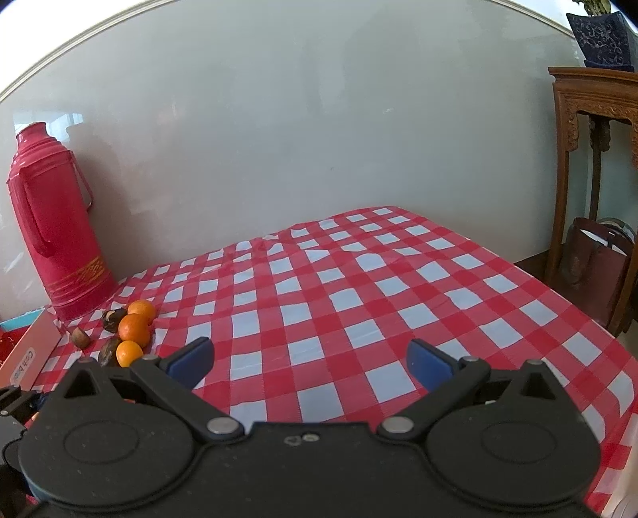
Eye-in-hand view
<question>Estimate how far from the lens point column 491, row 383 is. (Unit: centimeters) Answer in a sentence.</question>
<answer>The z-distance from the camera to point column 491, row 383 is 7.4 cm.</answer>
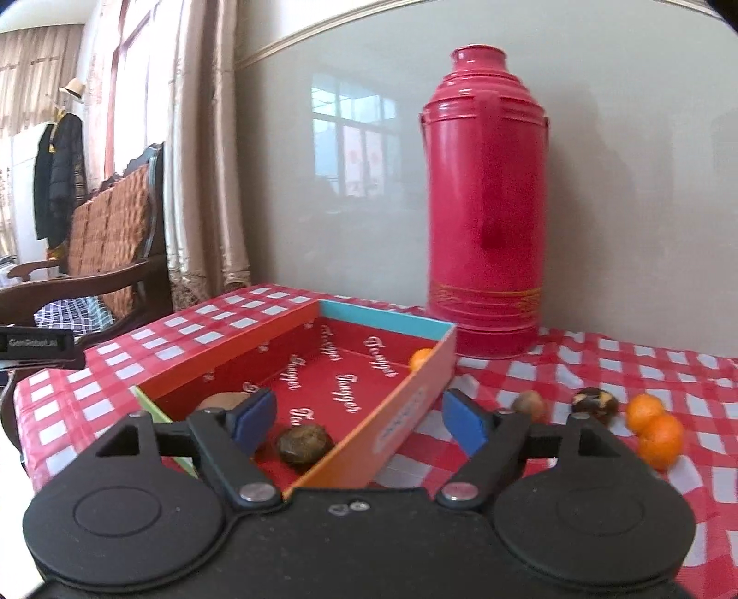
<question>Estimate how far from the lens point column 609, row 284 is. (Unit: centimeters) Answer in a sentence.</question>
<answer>The z-distance from the camera to point column 609, row 284 is 37.8 cm.</answer>
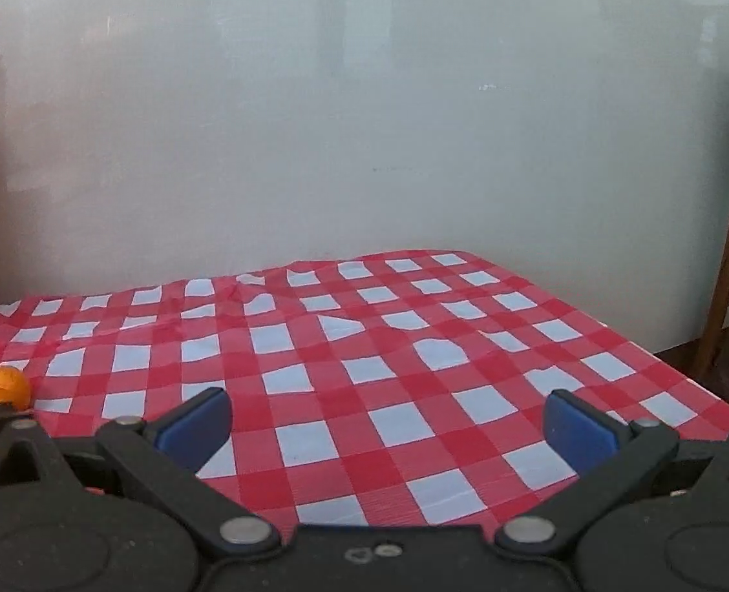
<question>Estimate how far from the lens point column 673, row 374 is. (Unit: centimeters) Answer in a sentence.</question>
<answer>The z-distance from the camera to point column 673, row 374 is 29.6 cm.</answer>
